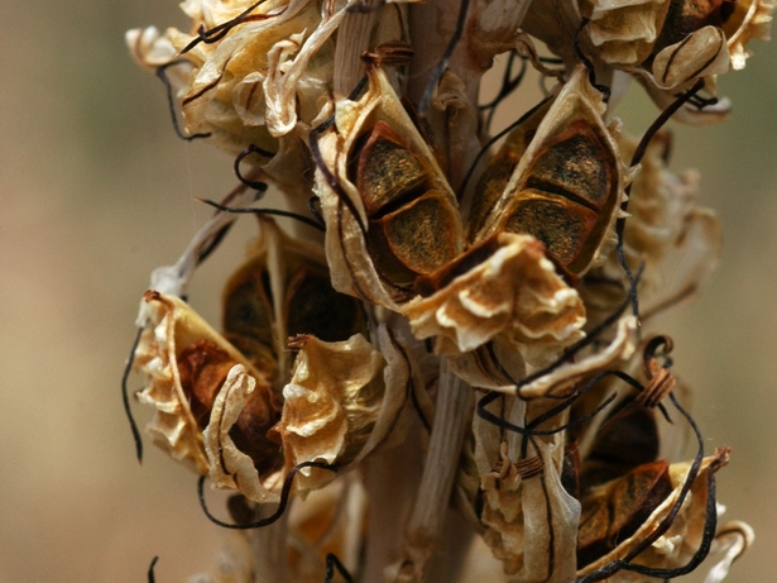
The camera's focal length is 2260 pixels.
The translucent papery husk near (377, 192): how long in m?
0.012
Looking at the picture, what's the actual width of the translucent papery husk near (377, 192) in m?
0.006
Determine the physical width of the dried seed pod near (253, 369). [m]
0.013
